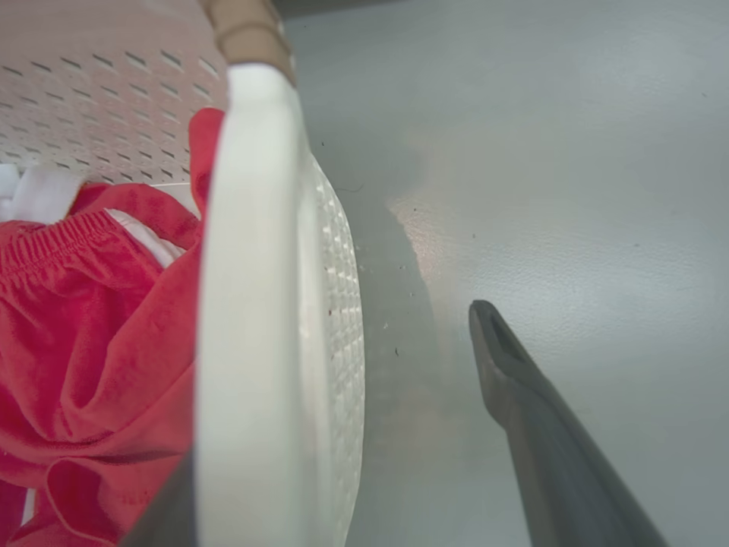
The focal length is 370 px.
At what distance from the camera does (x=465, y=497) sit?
0.168 m

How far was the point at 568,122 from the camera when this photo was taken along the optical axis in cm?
17.2

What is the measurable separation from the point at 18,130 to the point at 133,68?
8.3cm

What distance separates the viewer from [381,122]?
0.199 meters

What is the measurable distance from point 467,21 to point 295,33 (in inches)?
3.70

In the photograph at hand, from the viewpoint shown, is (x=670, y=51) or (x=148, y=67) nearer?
(x=148, y=67)

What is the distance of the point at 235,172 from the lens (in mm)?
48

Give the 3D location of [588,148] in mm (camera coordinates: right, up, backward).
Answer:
(104, 59, -169)

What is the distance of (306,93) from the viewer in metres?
0.214

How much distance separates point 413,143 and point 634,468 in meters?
0.186

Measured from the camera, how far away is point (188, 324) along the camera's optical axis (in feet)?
0.499

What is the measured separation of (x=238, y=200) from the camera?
0.047 metres

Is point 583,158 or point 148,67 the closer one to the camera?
point 148,67

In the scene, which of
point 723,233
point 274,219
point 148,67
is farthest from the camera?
point 723,233

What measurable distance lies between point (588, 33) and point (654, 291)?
12.5cm

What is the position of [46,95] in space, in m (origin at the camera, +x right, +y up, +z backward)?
(-0.113, 0.063, -0.147)

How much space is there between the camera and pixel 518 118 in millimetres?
179

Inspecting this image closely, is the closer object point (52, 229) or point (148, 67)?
point (148, 67)

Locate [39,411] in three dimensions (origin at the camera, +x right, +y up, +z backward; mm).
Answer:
(-123, -52, -149)

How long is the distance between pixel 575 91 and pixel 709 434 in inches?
6.62

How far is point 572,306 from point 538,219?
0.044m

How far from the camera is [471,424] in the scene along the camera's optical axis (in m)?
0.172

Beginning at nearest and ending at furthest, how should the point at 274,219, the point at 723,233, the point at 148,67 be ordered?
the point at 274,219 < the point at 148,67 < the point at 723,233
